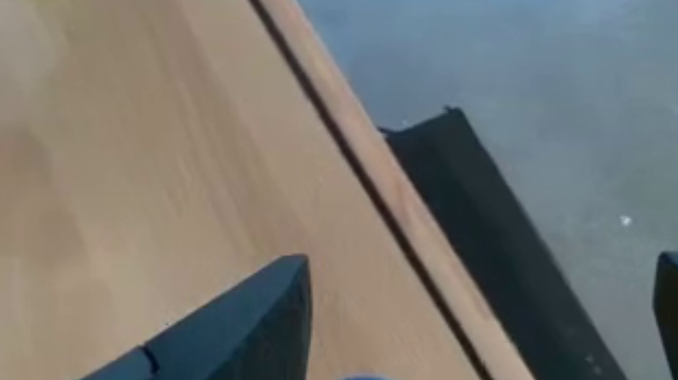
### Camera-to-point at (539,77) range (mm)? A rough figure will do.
1520

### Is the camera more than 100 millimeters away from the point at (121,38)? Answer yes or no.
yes

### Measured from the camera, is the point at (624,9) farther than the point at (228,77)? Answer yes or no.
yes

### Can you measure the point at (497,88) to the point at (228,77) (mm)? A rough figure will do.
1239

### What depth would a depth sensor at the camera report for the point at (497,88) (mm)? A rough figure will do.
1510

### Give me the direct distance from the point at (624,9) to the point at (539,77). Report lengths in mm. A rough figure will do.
307

